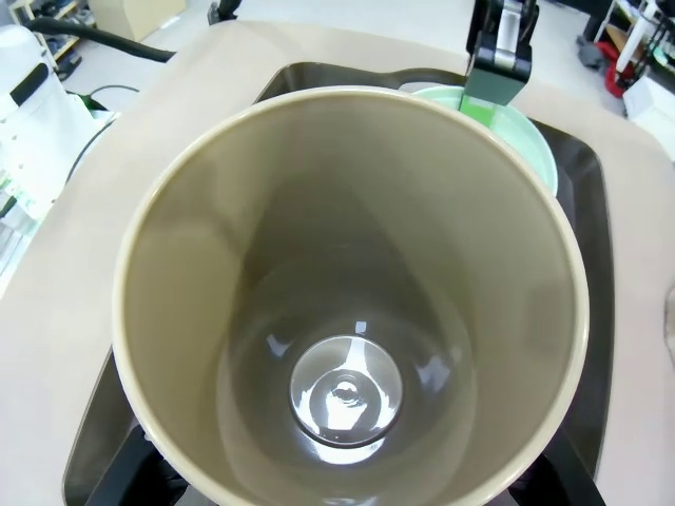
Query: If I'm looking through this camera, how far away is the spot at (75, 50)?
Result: 188.0 centimeters
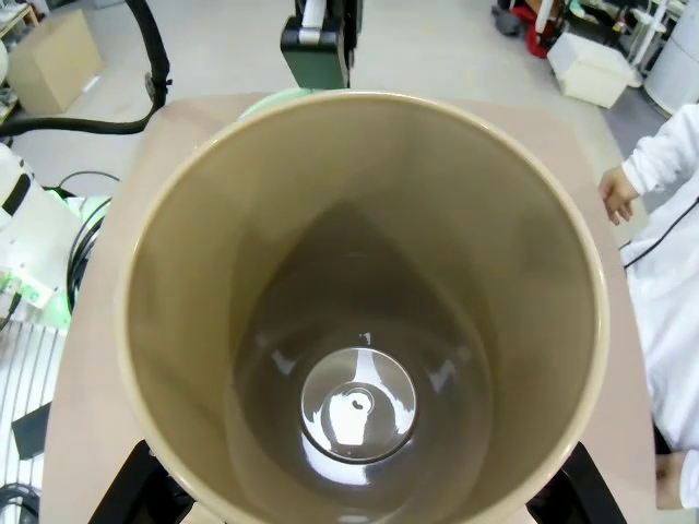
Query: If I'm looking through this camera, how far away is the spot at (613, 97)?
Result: 179.4 centimeters
